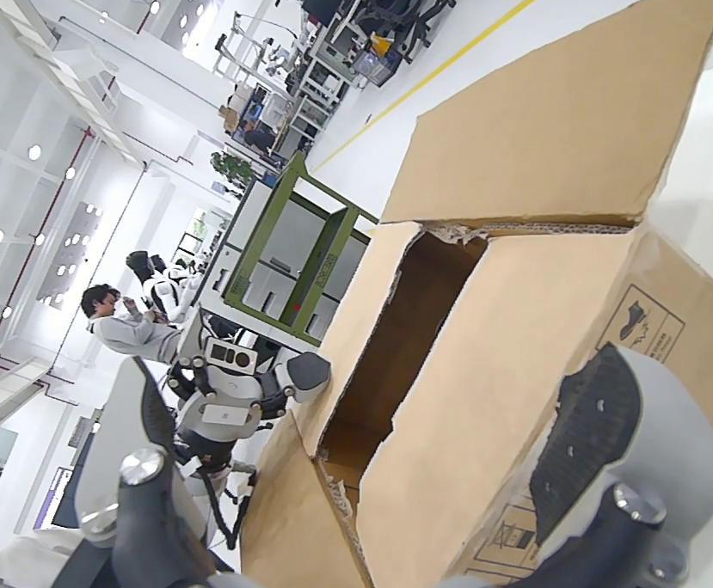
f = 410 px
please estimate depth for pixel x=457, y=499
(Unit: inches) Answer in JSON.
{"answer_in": 8.0}
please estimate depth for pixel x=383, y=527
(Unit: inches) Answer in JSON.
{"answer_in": 9.5}
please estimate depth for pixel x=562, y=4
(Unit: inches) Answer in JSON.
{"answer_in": 79.4}
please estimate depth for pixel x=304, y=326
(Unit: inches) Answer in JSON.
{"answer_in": 73.1}
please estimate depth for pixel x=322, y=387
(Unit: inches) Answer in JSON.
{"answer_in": 16.4}
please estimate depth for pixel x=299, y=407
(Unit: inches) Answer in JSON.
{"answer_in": 17.8}
